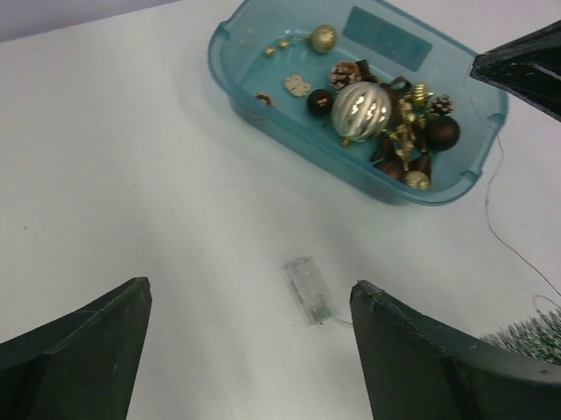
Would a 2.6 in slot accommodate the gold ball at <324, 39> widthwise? yes
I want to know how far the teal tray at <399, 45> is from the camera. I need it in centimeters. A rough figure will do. It's 55 cm away.
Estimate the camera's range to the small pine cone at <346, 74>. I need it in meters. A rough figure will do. Maybe 0.54 m.
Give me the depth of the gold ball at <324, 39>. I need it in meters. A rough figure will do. Around 0.57 m.
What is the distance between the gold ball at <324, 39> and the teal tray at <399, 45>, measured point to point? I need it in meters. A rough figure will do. That's roughly 0.11 m.
